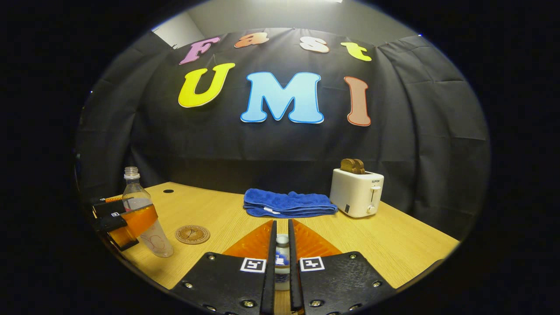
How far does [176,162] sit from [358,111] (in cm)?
102.8

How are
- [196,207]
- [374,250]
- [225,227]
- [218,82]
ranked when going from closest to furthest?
[374,250] < [225,227] < [196,207] < [218,82]

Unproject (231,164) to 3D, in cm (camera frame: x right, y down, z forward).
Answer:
(-22.7, 1.3, 62.0)

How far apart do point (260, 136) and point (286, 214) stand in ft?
1.267

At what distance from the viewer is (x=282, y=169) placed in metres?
0.617

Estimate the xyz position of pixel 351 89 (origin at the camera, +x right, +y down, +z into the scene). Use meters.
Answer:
(0.384, -0.446, 0.594)

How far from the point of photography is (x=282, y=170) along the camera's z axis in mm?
618

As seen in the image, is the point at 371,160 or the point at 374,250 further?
the point at 371,160

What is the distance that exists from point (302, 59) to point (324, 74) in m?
0.174

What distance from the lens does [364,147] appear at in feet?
2.023

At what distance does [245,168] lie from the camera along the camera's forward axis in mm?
621

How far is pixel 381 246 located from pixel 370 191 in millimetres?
210

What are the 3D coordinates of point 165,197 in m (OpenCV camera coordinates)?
(-0.500, 0.176, 0.432)

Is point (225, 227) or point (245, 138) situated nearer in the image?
point (225, 227)

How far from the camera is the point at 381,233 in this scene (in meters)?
0.266

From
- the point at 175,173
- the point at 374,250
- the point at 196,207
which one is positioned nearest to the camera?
the point at 374,250

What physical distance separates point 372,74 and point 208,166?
3.884 feet

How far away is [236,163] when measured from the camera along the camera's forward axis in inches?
24.39

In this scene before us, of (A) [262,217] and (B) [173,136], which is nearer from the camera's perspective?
(A) [262,217]

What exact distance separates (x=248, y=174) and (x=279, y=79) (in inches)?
22.01

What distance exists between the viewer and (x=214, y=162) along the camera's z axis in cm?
62.1

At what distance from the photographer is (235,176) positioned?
62.6 cm

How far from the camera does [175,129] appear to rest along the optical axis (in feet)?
1.978
